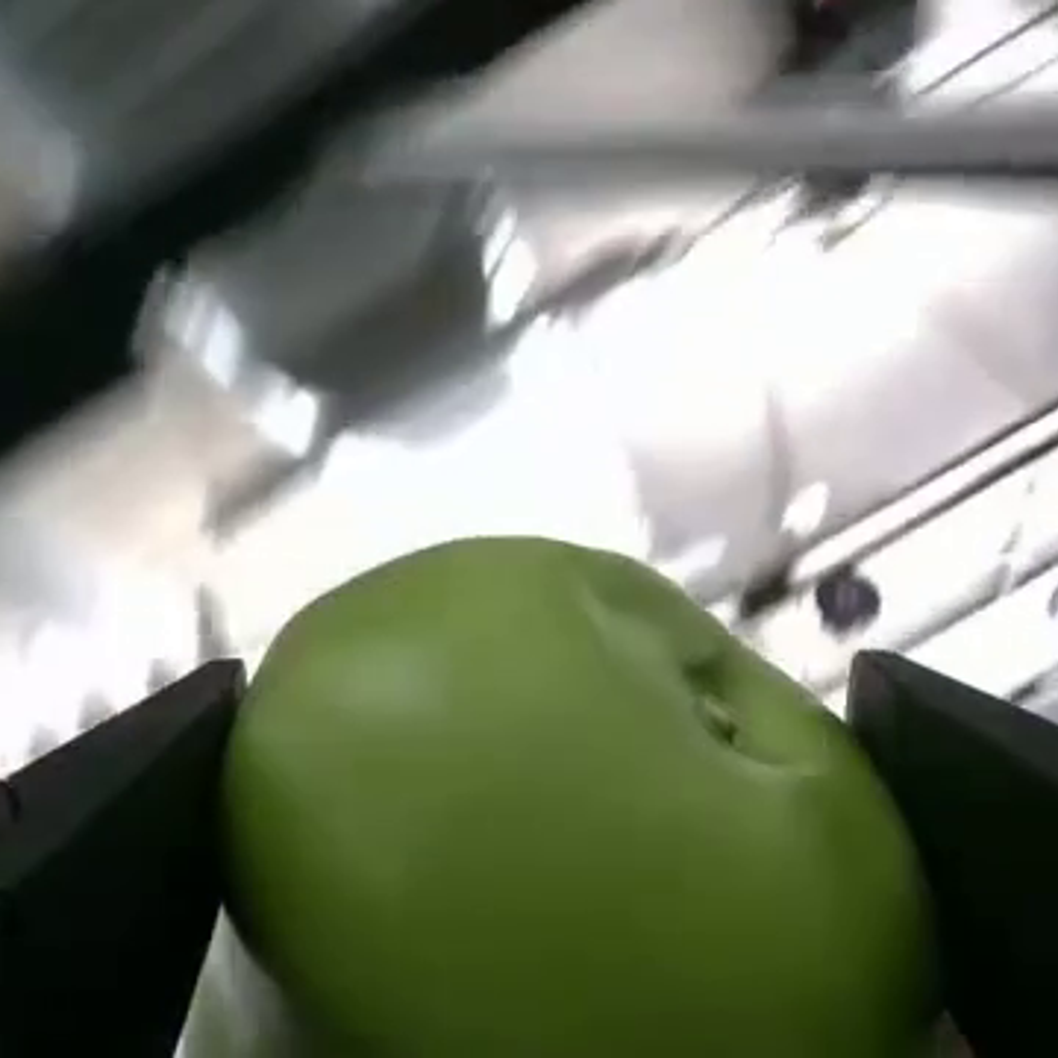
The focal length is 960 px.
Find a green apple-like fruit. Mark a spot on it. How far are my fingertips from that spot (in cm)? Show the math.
Where the fingertips would meet: at (543, 704), depth ≈ 11.0 cm
Green apple-like fruit: at (574, 862), depth ≈ 7.4 cm
Ahead = object depth - fingertip depth = 7.4 - 11.0 = -3.6 cm
Right of the fingertips ≈ -0.1 cm
Down from the fingertips ≈ 0.6 cm
Distance = √(ahead² + right² + down²) = √((-3.6)² + (-0.1)² + 0.6²) = 3.7 cm
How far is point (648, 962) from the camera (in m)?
0.072
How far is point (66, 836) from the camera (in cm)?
6.9
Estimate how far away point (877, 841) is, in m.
0.082
